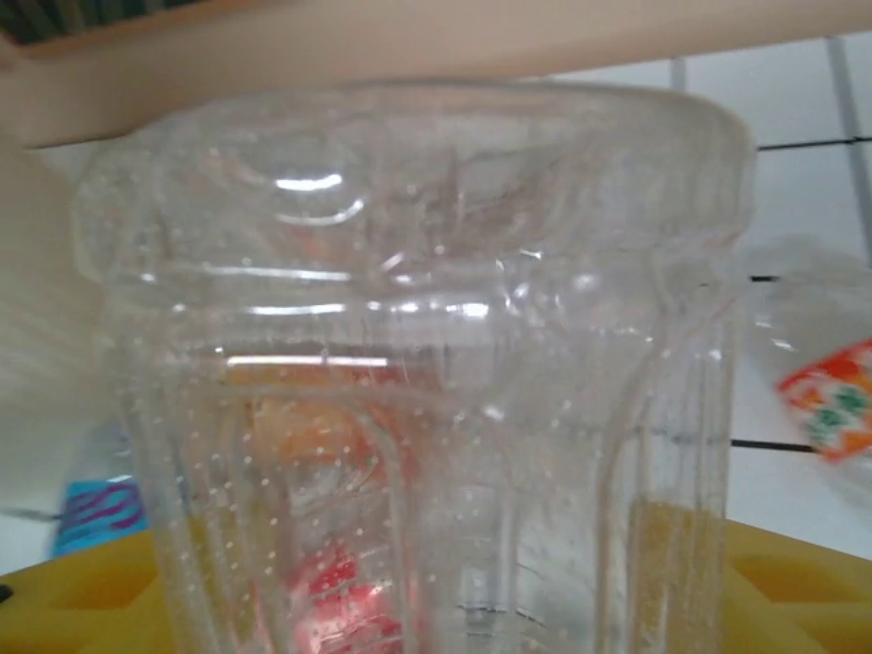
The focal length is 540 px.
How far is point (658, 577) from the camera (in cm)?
7.9
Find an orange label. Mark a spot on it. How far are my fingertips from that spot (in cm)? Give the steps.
Where the fingertips would meet: pixel (447, 531), depth ≈ 9.3 cm
Orange label: pixel (827, 395), depth ≈ 23.7 cm
Forward = object depth − fingertip depth = 23.7 − 9.3 = 14.4 cm
Right of the fingertips ≈ 17.2 cm
Down from the fingertips ≈ -0.6 cm
Distance = √(forward² + right² + down²) = √(14.4² + 17.2² + (-0.6)²) = 22.4 cm
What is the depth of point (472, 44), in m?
0.441
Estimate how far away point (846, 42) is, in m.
0.369
